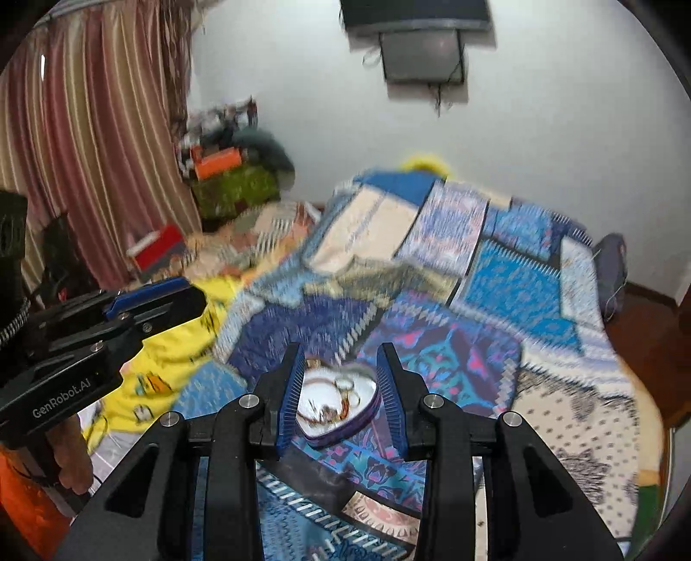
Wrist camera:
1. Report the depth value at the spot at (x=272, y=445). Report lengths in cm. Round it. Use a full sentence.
The spot at (x=272, y=445) lies at roughly 6 cm from the camera.
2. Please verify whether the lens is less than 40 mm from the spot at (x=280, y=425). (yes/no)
No.
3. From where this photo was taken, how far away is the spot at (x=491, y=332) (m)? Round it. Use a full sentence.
From the viewpoint of this photo, the spot at (x=491, y=332) is 0.32 m away.
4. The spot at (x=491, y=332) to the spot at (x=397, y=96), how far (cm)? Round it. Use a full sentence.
Between the spot at (x=491, y=332) and the spot at (x=397, y=96), the distance is 130 cm.
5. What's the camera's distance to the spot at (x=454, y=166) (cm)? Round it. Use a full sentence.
The distance from the camera to the spot at (x=454, y=166) is 121 cm.
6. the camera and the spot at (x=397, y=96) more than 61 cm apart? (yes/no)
Yes.
